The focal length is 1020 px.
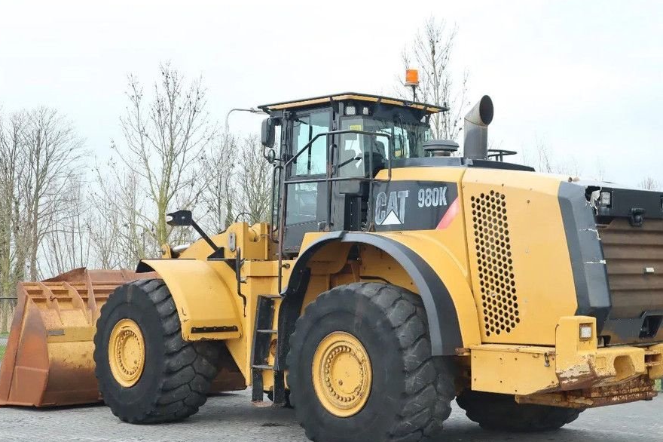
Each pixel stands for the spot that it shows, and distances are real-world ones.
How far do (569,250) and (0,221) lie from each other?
30.3 meters

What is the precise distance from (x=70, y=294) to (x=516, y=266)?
634 centimetres

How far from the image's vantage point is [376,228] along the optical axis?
31.5 ft

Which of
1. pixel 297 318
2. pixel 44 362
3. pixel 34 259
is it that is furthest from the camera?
pixel 34 259

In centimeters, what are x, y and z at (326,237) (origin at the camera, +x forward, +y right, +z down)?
(927, -4, 15)

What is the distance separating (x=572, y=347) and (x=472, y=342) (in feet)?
3.14

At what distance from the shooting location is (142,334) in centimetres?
1094

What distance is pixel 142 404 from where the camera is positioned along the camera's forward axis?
10.8 meters

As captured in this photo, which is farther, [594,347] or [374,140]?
[374,140]

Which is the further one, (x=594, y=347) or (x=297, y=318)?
(x=297, y=318)

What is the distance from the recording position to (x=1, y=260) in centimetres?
3837

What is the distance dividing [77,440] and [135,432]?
73 cm

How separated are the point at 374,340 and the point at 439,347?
0.61 meters

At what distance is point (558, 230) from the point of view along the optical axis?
26.8 feet

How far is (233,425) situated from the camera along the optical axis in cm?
1103

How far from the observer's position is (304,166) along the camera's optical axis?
10.5 m

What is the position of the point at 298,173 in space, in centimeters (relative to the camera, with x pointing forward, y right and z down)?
(1056, -34, -49)

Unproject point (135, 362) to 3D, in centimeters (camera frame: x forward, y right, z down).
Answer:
(1104, -210, 152)

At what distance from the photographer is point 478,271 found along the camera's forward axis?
8591 millimetres

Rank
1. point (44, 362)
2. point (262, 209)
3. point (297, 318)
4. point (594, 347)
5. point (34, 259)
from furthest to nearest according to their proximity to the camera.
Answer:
point (34, 259)
point (262, 209)
point (44, 362)
point (297, 318)
point (594, 347)

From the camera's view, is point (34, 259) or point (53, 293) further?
point (34, 259)

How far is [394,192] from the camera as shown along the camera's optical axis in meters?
9.49

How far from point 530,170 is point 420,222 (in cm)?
149
